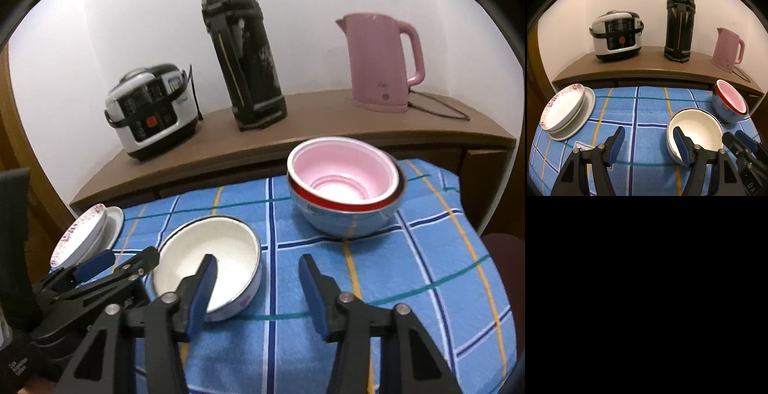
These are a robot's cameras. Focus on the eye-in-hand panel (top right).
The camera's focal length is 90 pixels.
- Give the range difference of the blue checked cloth at (647,105) relative to the white enamel bowl at (697,128). Use a full sentence.
- From the viewpoint, the blue checked cloth at (647,105) is farther than the white enamel bowl at (697,128) by approximately 0.057 m.
- In this picture, how far from the camera is the wooden sideboard at (647,66)? Use a full sentence.
- The image puts the wooden sideboard at (647,66) at a depth of 0.274 m.
- Ranking the surface at (638,147) and the tall black flask at (679,30) by distance from the camera, which comes out farther? Use a full sentence.
- When the surface at (638,147) and the tall black flask at (679,30) are compared by camera distance, the farther is the tall black flask at (679,30).
- Estimate depth: the rice cooker at (617,34). Use a full sentence.
- The rice cooker at (617,34) sits 0.236 m from the camera.
- From the viewpoint of this shot, is the surface at (631,133) under 0.09 m away?
- no
